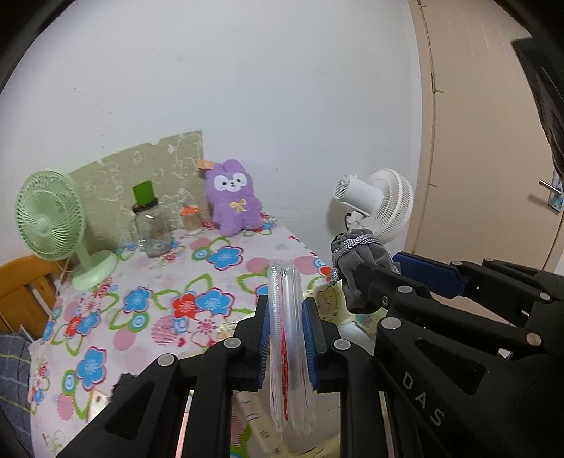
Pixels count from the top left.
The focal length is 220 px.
Would pulling the green lid toward the purple plush toy mean dragging it to the left in the image?
a: no
b: yes
-> a
Which side of the green lid, left or right in the camera view, faces away from the purple plush toy?
a: left
b: right
-> a
